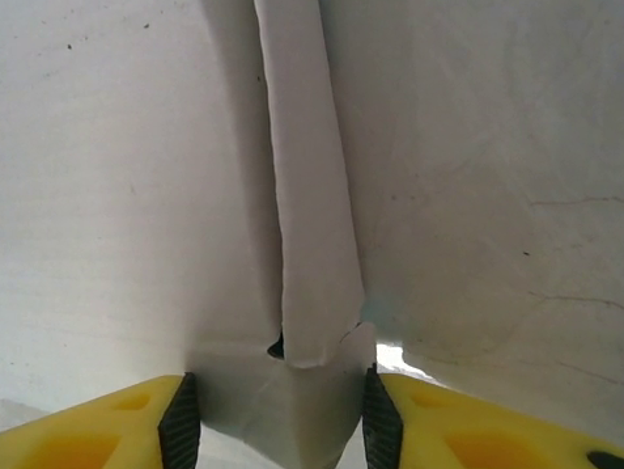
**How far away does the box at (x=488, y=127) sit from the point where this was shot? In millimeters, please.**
85mm

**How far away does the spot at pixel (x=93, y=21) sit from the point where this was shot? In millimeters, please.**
74mm

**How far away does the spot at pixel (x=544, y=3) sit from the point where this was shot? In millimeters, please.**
76mm

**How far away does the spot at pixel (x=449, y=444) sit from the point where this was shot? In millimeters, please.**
71mm

